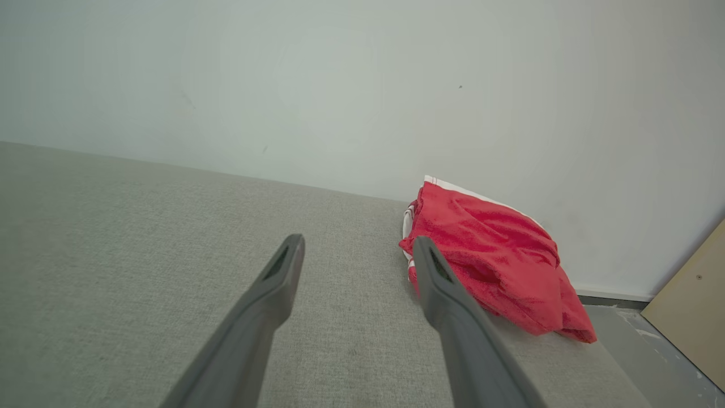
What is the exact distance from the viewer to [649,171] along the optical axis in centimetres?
65.5

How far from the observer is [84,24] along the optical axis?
1.557 feet

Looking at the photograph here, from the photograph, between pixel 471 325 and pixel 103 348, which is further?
pixel 103 348

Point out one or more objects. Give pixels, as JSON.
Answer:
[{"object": "tan board", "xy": [689, 294]}]

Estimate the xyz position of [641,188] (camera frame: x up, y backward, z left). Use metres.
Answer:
(0.036, -0.677, -0.709)

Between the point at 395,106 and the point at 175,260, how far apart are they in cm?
46.7

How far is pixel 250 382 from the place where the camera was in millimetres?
64

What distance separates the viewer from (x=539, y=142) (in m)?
0.611

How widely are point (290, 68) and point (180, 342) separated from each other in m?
0.489

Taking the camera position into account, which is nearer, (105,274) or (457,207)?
(105,274)

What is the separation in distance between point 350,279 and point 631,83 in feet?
2.371

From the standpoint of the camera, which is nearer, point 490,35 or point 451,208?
point 451,208

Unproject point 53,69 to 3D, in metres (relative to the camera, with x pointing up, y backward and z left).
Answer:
(0.259, -0.505, 0.594)

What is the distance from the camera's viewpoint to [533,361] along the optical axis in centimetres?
24.0

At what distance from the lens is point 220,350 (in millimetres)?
61

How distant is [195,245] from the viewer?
0.853 ft

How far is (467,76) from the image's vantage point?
0.543 m

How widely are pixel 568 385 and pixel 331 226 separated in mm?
271
